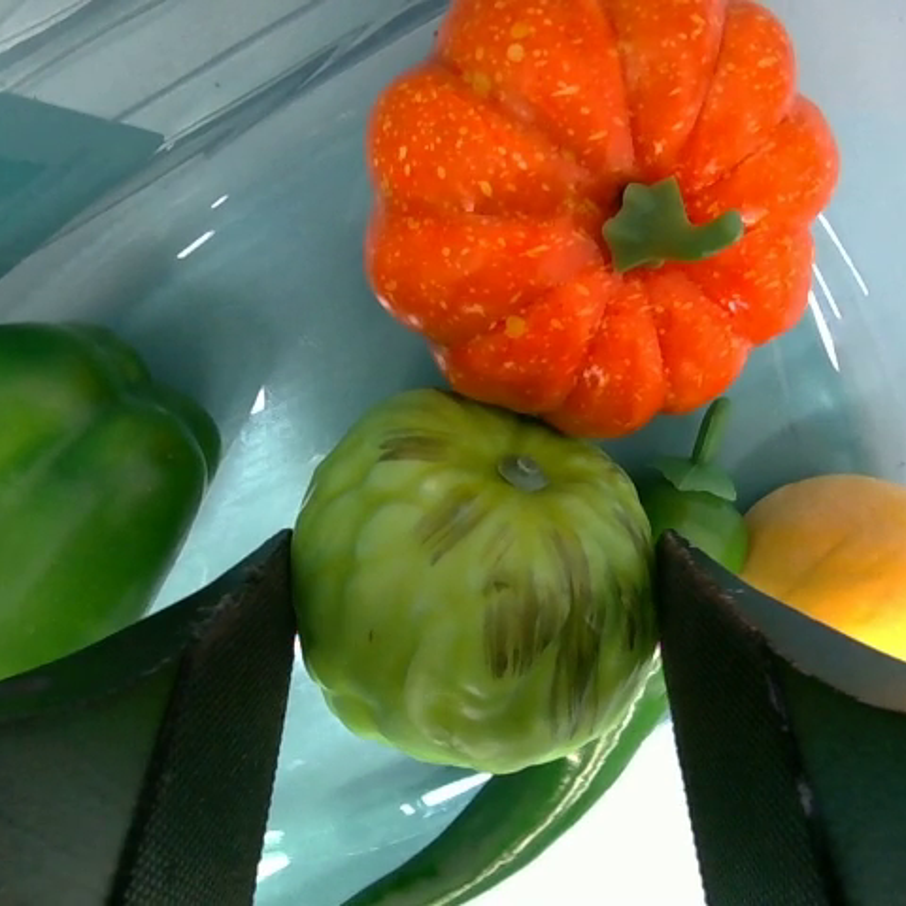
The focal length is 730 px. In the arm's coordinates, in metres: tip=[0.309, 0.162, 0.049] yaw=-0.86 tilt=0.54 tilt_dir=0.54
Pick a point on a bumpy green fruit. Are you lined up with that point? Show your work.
Bumpy green fruit: pixel (472, 546)
Going straight down, the gripper lands at: (476, 535)
Offset right in the picture: about -0.002 m
Offset up in the picture: about 0.014 m
Picture right, in the arm's axes = (cos(yaw), sin(yaw)) = (cos(-0.86), sin(-0.86)) = (0.652, -0.758)
Picture up, in the arm's axes = (-sin(yaw), cos(yaw)) = (0.758, 0.652)
Move = offset right * picture right + offset up * picture up = -0.002 * (0.652, -0.758) + 0.014 * (0.758, 0.652) = (0.009, 0.011) m
Goal = tip + move = (0.309, 0.162) + (0.009, 0.011) = (0.318, 0.173) m
Distance to move = sqrt(0.009^2 + 0.011^2) = 0.014 m
Lined up (within 0.02 m)? 0.014 < 0.02, so yes
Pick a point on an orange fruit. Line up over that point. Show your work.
Orange fruit: pixel (857, 552)
Going straight down, the gripper lands at: (476, 535)
Offset right in the picture: about 0.081 m
Offset up in the picture: about -0.007 m
Picture right, in the arm's axes = (cos(yaw), sin(yaw)) = (cos(-0.86), sin(-0.86)) = (0.652, -0.758)
Picture up, in the arm's axes = (-sin(yaw), cos(yaw)) = (0.758, 0.652)
Move = offset right * picture right + offset up * picture up = 0.081 * (0.652, -0.758) + (-0.007) * (0.758, 0.652) = (0.048, -0.066) m
Goal = tip + move = (0.309, 0.162) + (0.048, -0.066) = (0.357, 0.096) m
Distance to move = sqrt(0.048^2 + (-0.066)^2) = 0.082 m
Lined up before the move (within 0.02 m)? 0.082 >= 0.02, so no
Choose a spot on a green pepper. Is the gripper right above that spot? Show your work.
Green pepper: pixel (44, 472)
Going straight down, the gripper lands at: (476, 535)
Offset right in the picture: about -0.071 m
Offset up in the picture: about 0.024 m
Picture right, in the arm's axes = (cos(yaw), sin(yaw)) = (cos(-0.86), sin(-0.86)) = (0.652, -0.758)
Picture up, in the arm's axes = (-sin(yaw), cos(yaw)) = (0.758, 0.652)
Move = offset right * picture right + offset up * picture up = -0.071 * (0.652, -0.758) + 0.024 * (0.758, 0.652) = (-0.028, 0.069) m
Goal = tip + move = (0.309, 0.162) + (-0.028, 0.069) = (0.281, 0.231) m
Distance to move = sqrt((-0.028)^2 + 0.069^2) = 0.074 m
Lined up (within 0.02 m)? 0.074 >= 0.02, so no
